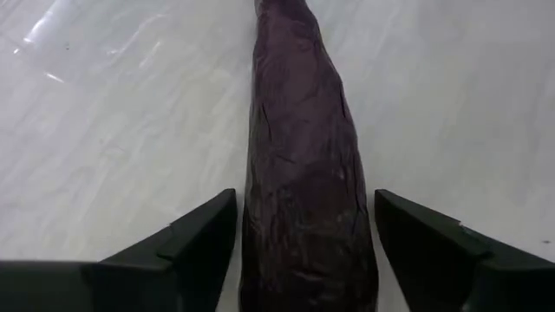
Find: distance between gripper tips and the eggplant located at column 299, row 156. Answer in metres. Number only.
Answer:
0.036
